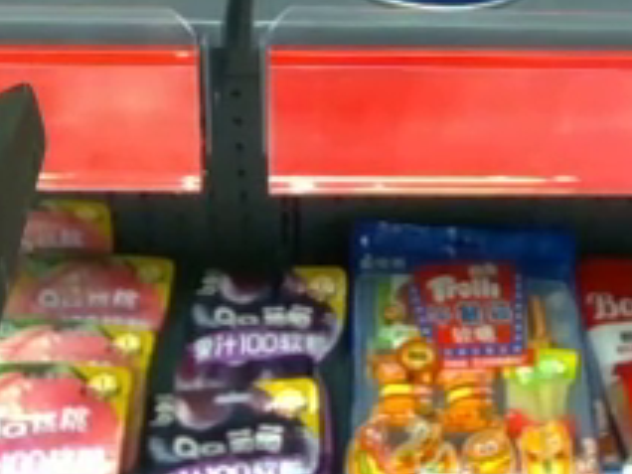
Question: Say the depth of the surface at (x=553, y=281). Answer in mm.
Answer: Approx. 702 mm.

Question: Estimate depth: the surface at (x=550, y=377). Answer in mm.
Answer: Approx. 648 mm.

Question: Guess how far the surface at (x=427, y=403) is from the lens. Answer in mm.
Answer: Approx. 634 mm.

Question: Of the surface at (x=93, y=245) and the surface at (x=362, y=108), is the latter farther from the camera? True or false?
Answer: False.

Question: Quick one: depth of the surface at (x=272, y=180) in mm?
Answer: Approx. 268 mm.

